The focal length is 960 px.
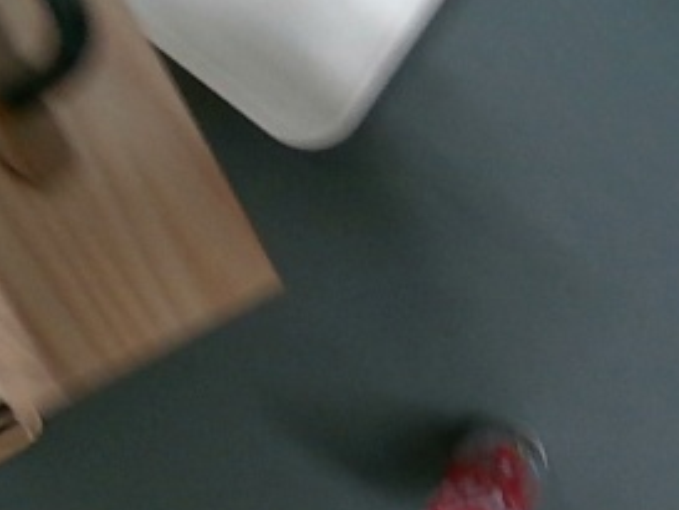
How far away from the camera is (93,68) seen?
1.040ft

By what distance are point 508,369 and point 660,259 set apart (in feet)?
0.337

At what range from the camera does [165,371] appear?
1.943 feet

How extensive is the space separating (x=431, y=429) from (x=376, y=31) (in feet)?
0.725

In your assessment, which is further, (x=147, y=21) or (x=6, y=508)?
(x=6, y=508)

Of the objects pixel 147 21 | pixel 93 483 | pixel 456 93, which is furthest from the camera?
pixel 93 483

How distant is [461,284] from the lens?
1.703 feet

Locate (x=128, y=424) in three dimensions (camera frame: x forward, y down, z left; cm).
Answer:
(61.0, 10.5, 12.8)

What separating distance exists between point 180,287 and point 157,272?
0.41 inches

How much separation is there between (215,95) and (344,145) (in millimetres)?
77

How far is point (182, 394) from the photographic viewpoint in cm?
59.2

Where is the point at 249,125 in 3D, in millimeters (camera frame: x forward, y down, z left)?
(540, -70, 47)

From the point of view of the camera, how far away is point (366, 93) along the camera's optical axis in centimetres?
51.1

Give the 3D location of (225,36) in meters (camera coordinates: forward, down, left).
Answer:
(0.531, -0.116, 0.059)

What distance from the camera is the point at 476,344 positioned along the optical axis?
52.3 centimetres

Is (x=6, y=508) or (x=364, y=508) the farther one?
(x=6, y=508)

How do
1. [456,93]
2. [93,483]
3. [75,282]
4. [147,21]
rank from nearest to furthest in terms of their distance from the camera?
[75,282]
[456,93]
[147,21]
[93,483]

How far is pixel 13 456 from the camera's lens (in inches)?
25.32

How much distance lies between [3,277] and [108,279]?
0.127 ft

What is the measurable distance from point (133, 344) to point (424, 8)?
28.3cm

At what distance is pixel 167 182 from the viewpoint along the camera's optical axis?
0.328 m

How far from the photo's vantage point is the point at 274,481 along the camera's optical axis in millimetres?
584

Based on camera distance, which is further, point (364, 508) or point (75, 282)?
point (364, 508)
